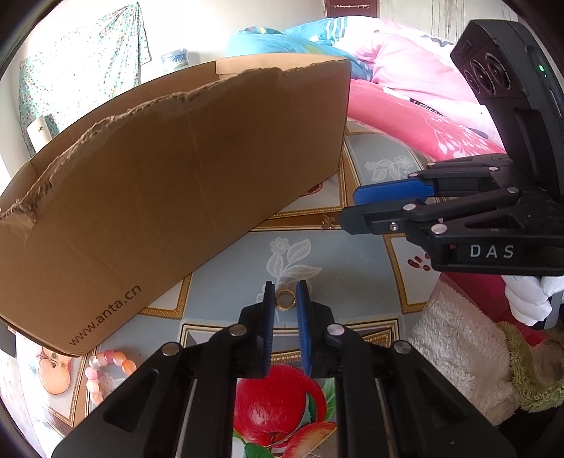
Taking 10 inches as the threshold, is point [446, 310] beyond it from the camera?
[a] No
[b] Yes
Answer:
a
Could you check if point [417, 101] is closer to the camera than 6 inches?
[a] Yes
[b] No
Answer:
b
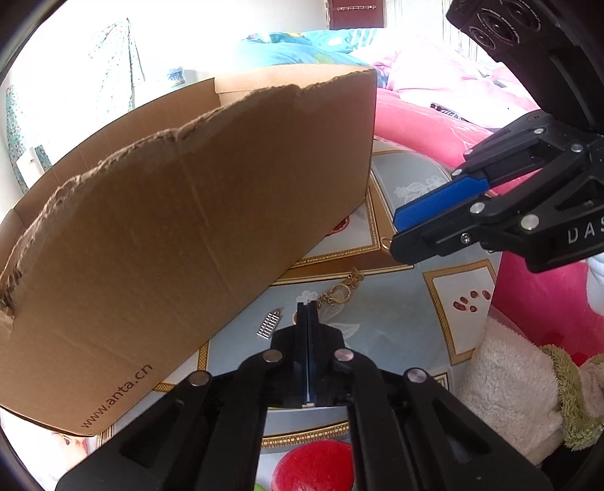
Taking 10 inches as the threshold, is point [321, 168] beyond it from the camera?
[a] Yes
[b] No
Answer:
b
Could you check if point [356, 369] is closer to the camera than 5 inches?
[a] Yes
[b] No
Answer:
a
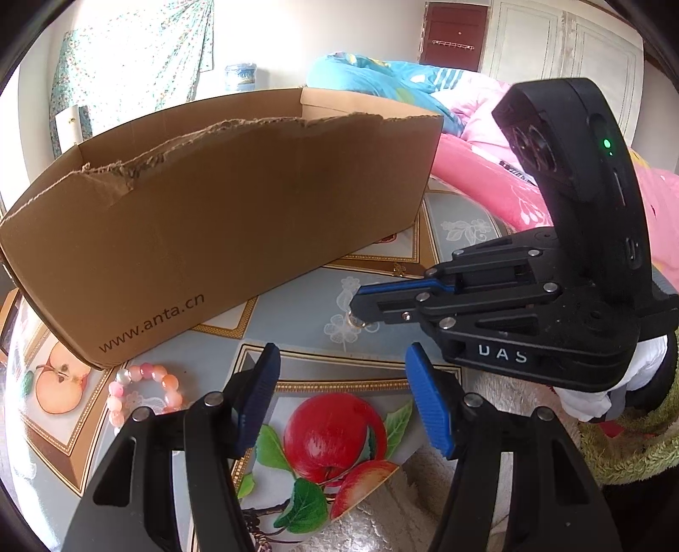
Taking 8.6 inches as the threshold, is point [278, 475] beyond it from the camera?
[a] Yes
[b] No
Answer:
b
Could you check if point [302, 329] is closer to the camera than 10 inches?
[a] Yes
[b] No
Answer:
a
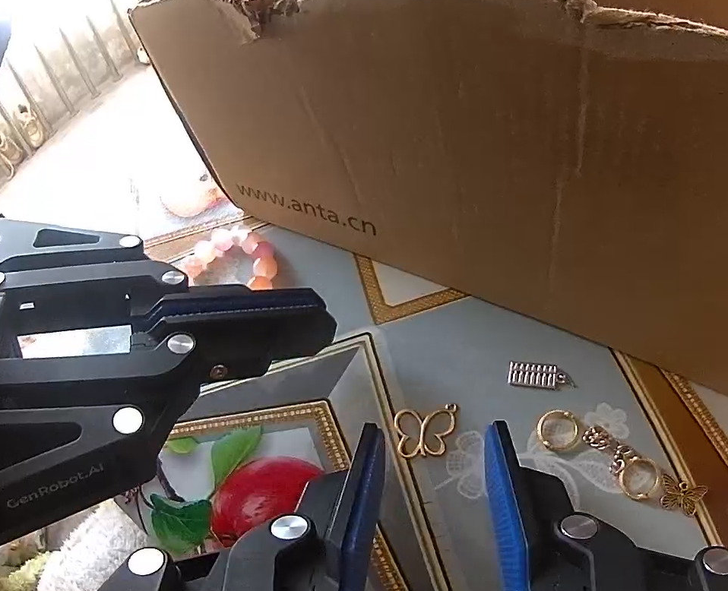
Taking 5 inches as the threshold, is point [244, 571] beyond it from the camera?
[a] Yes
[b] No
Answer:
b
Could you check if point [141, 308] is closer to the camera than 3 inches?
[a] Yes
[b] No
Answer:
b
